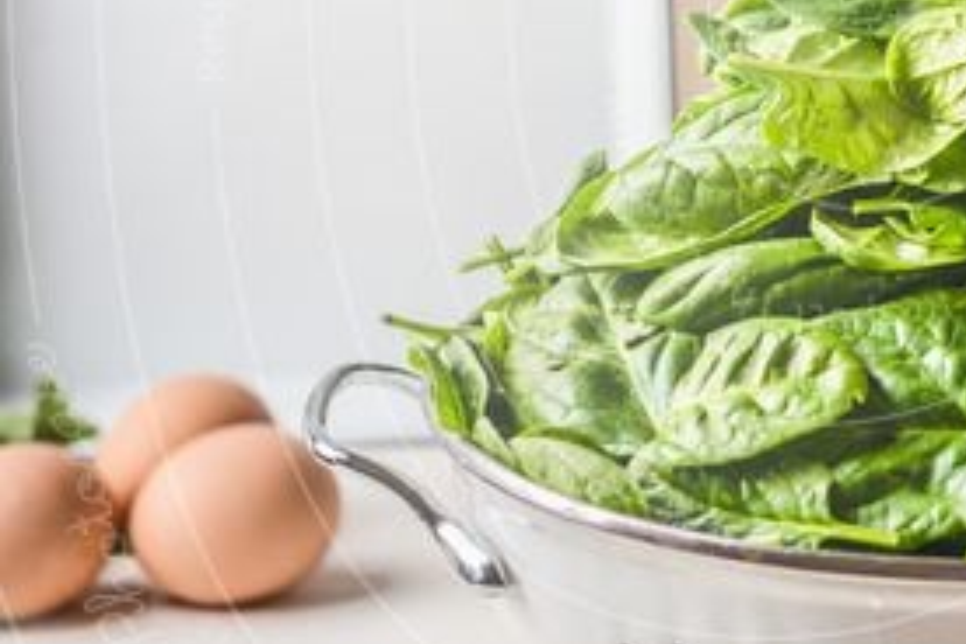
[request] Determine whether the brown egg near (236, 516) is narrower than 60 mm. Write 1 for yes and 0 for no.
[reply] 1
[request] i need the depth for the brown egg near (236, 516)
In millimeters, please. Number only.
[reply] 1132
